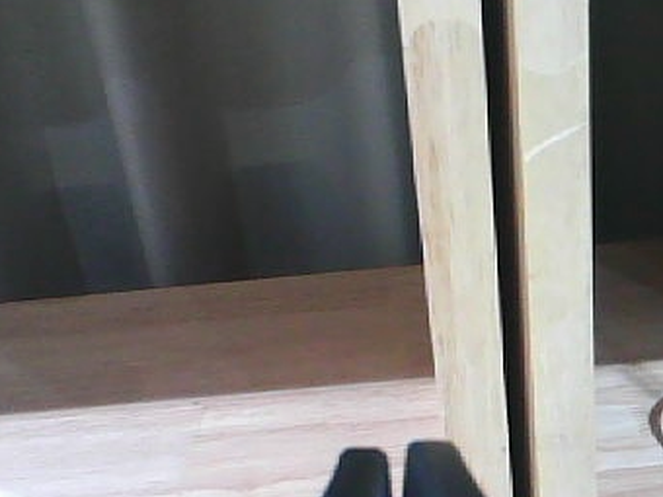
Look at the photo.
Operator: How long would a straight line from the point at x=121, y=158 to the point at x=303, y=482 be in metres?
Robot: They're about 0.315m apart.
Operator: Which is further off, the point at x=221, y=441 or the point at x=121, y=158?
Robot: I'd go with the point at x=121, y=158.
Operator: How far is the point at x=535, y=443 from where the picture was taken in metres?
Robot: I'd estimate 0.261m.
